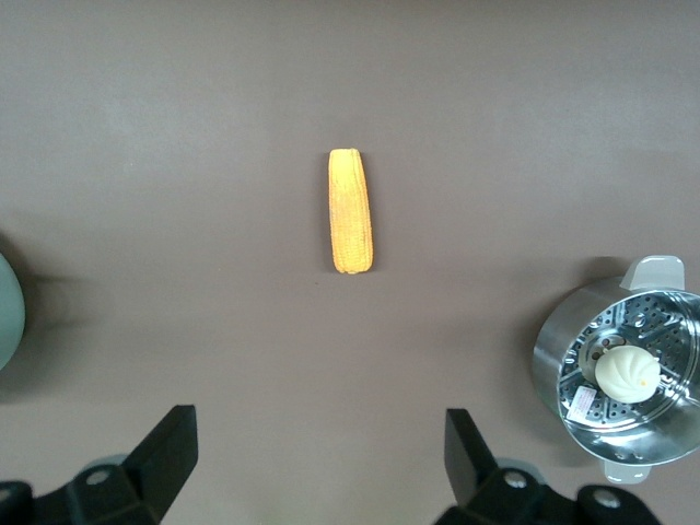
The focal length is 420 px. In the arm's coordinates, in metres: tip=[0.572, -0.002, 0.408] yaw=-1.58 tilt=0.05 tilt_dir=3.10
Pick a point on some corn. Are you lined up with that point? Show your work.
Corn: pixel (351, 226)
Spot straight below the gripper: (341, 261)
Gap right in the picture ≈ 0.014 m
Gap up in the picture ≈ 0.044 m
Picture right, in the arm's axes = (cos(yaw), sin(yaw)) = (cos(-1.58), sin(-1.58)) = (-0.009, -1.000)
Picture up, in the arm's axes = (-sin(yaw), cos(yaw)) = (1.000, -0.009)
Move = gap right × picture right + gap up × picture up = 0.014 × (-0.009, -1.000) + 0.044 × (1.000, -0.009) = (0.044, -0.014) m
Goal = tip + move = (0.572, -0.002) + (0.044, -0.014) = (0.616, -0.016) m
Length of the move = √(0.044² + (-0.014)²) = 0.046 m
Lined up (within 0.02 m)? 0.046 ≥ 0.02, so no
